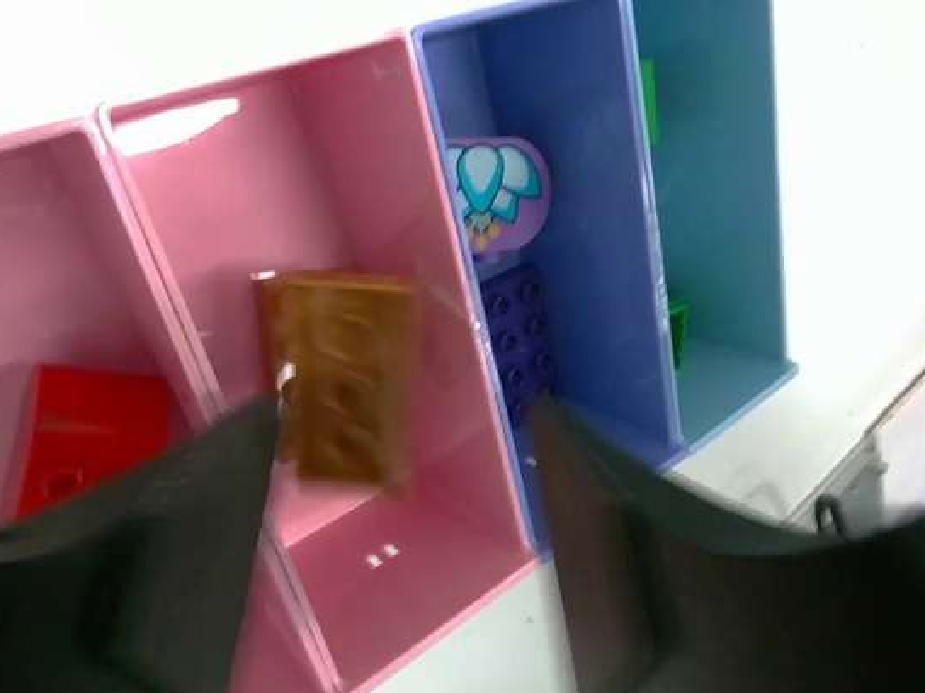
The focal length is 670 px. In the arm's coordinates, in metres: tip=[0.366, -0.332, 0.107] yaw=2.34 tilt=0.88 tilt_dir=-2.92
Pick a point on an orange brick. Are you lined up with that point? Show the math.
Orange brick: pixel (340, 376)
Going straight down, the gripper lands at: (286, 355)
Error right in the picture ≈ 0.014 m
Error up in the picture ≈ -0.006 m
Picture right, in the arm's axes = (cos(yaw), sin(yaw)) = (cos(2.34), sin(2.34)) = (-0.696, 0.718)
Picture up, in the arm's axes = (-sin(yaw), cos(yaw)) = (-0.718, -0.696)
Move = error right * picture right + error up * picture up = 0.014 * (-0.696, 0.718) + (-0.006) * (-0.718, -0.696) = (-0.005, 0.014) m
Goal = tip + move = (0.366, -0.332) + (-0.005, 0.014) = (0.361, -0.318) m
Length of the move = sqrt((-0.005)^2 + 0.014^2) = 0.015 m
Lined up (within 0.02 m)? 0.015 < 0.02, so yes
